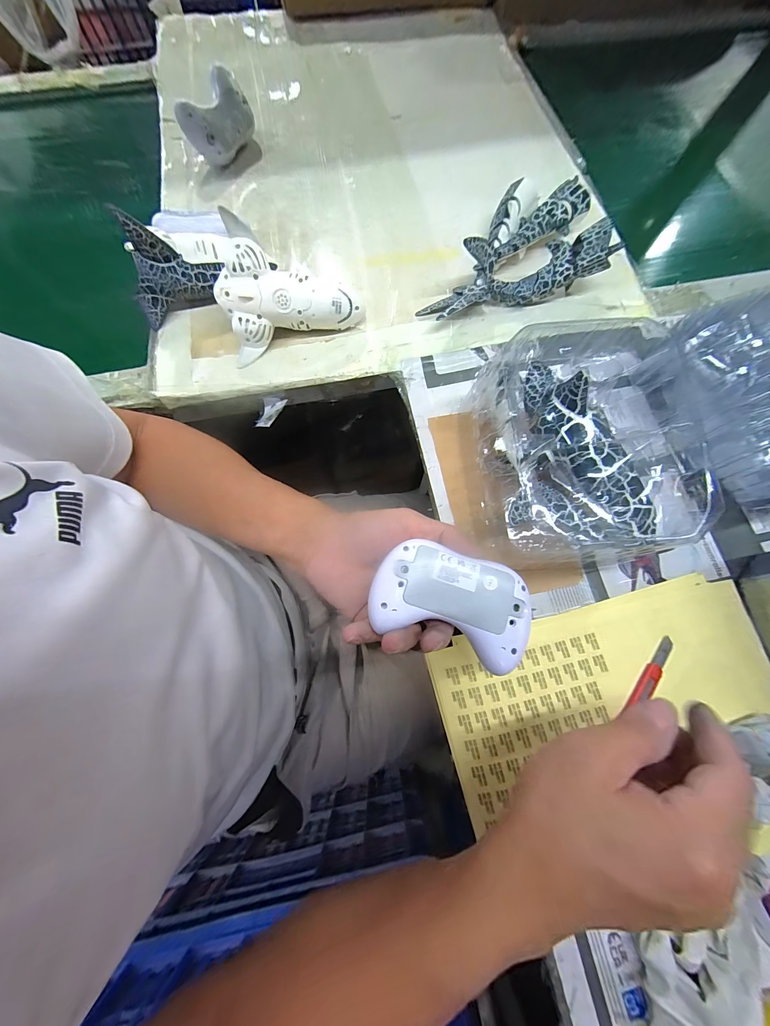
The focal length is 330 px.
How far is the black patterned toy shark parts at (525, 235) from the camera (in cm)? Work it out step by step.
Endpoints: (435, 318), (609, 218)
Physical span ≈ 24.3 cm
Span in pixels = √((609 − 435)² + (318 − 218)²) = 201 px
Depth = focal length × physical span ÷ span in pixels = 330 × 24.3 ÷ 201 = 39.9 cm
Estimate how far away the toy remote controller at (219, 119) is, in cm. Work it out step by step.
Endpoints: (176, 102), (234, 161)
Physical span ≈ 11.9 cm
Span in pixels = √((234 − 176)² + (161 − 102)²) = 83 px
Depth = focal length × physical span ÷ span in pixels = 330 × 11.9 ÷ 83 = 47.3 cm
